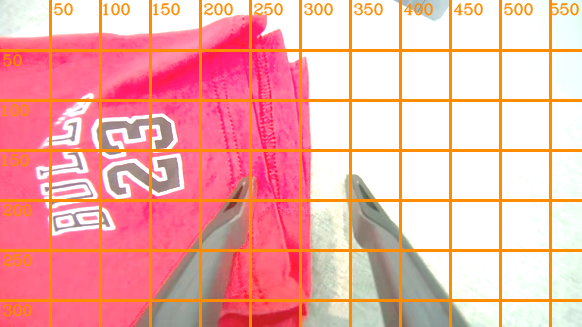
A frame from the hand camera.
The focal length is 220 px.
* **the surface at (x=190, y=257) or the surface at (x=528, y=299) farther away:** The surface at (x=528, y=299)
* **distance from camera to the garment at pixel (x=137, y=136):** 11 cm
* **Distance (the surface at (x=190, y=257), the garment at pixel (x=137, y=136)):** 8 cm
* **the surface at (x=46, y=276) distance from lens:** 9 cm
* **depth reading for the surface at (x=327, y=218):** 12 cm
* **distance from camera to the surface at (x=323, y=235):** 11 cm
